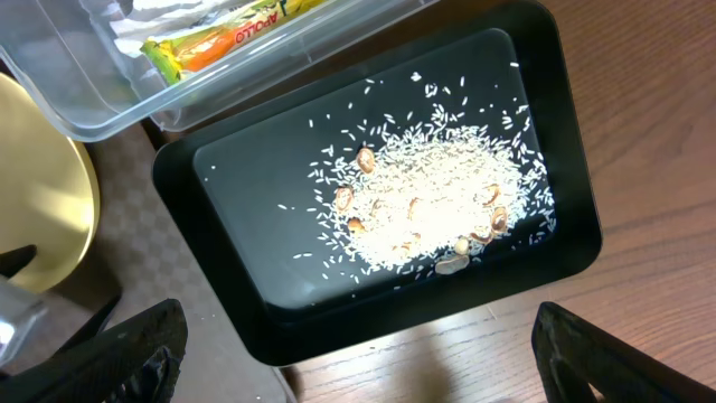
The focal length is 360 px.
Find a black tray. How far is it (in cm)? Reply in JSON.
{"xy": [222, 185], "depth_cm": 28.1}
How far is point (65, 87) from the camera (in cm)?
17.7
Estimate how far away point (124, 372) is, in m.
0.069
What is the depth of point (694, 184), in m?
0.274
